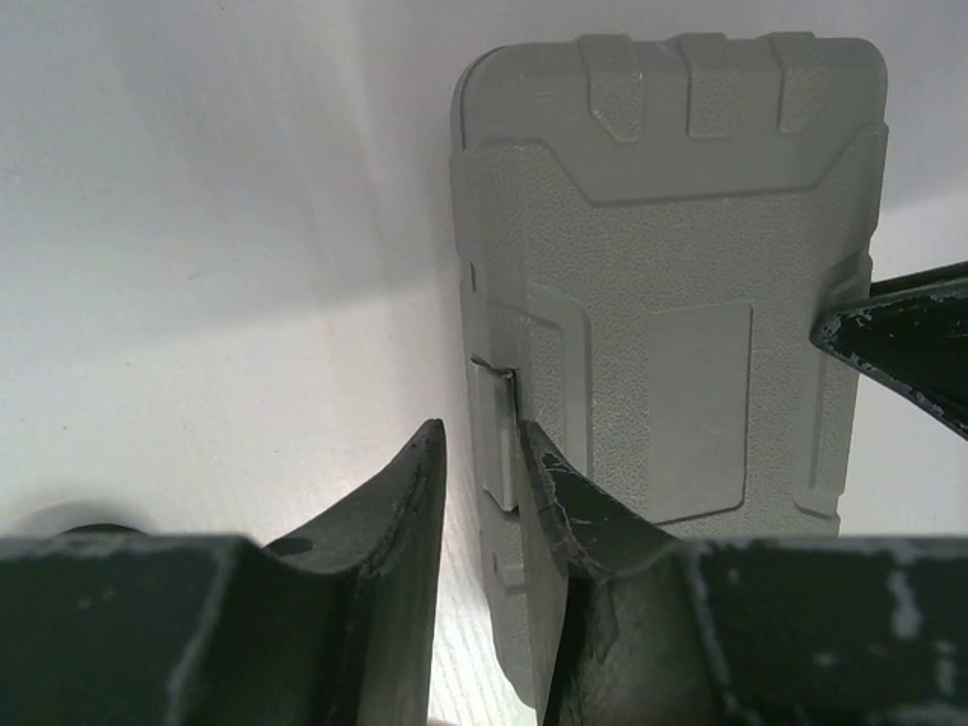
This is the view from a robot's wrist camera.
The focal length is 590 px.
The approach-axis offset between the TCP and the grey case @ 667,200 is four centimetres.
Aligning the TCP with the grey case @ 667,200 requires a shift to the right.
